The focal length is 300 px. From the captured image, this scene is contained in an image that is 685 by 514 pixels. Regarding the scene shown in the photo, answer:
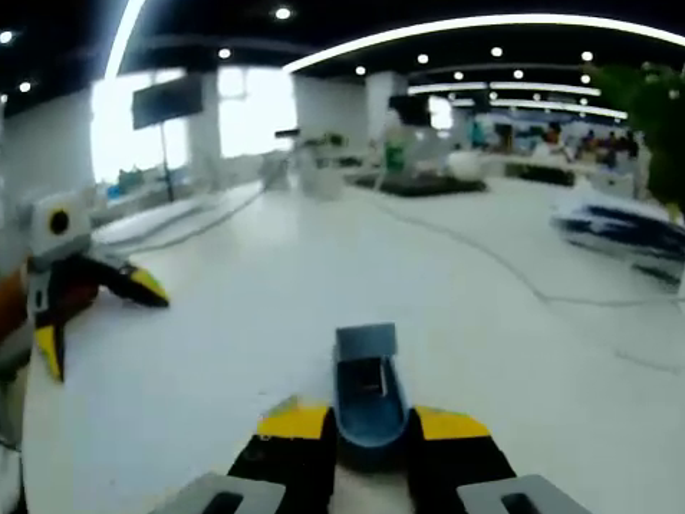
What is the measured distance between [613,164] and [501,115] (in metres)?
2.201

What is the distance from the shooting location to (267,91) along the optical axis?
4.602m

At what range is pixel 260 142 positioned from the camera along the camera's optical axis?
184.12 inches

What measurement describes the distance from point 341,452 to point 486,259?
247mm

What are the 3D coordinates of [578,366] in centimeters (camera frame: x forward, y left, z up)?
(12.7, -13.3, -6.2)

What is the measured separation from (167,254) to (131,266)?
0.156 meters

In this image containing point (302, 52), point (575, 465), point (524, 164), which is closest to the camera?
point (575, 465)

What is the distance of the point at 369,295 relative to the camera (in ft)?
0.776

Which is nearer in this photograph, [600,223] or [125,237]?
[600,223]

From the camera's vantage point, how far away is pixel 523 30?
296.1cm

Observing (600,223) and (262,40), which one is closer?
(600,223)

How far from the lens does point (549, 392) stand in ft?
0.383

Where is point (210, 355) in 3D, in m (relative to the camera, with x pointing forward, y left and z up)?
(0.176, 0.086, -0.062)

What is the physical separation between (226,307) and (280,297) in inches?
1.83

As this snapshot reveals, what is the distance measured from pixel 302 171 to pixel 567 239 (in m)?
0.577

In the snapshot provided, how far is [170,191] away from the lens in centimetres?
196.6

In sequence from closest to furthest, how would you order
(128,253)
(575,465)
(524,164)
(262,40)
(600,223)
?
(575,465)
(600,223)
(128,253)
(524,164)
(262,40)

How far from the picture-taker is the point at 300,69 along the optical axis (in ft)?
15.934

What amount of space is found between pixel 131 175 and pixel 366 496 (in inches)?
144.46

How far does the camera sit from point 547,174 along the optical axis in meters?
2.499

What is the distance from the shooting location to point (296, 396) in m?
0.141

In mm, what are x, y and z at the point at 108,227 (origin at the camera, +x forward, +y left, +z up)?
(729, 719, 98)

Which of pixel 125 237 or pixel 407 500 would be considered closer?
pixel 407 500
